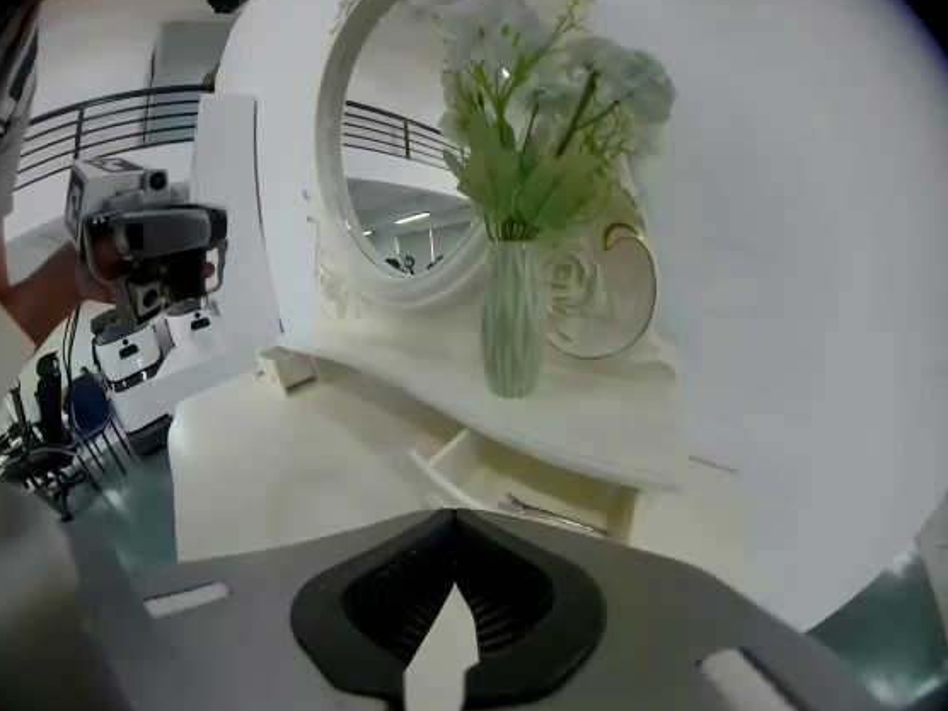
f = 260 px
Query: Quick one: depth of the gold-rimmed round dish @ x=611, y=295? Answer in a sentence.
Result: It's roughly 21.2 cm from the lens.
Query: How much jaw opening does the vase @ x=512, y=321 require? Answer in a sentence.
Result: I'd put it at 4.8 cm.
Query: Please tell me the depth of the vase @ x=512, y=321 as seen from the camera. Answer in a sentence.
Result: The camera is 19.1 cm from the vase @ x=512, y=321.
